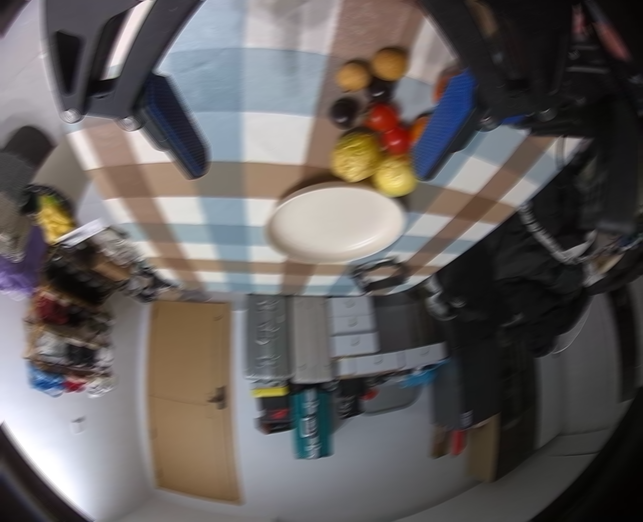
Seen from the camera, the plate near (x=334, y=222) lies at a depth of 36 cm.
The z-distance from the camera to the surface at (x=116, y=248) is 105 cm.
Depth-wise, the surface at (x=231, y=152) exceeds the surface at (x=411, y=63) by 9 cm.
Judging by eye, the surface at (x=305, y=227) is 37 cm from the camera.
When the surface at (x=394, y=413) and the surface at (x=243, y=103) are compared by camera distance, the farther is the surface at (x=394, y=413).
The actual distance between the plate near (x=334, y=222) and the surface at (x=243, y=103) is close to 22 cm.
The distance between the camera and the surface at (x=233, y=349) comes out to 207 cm.
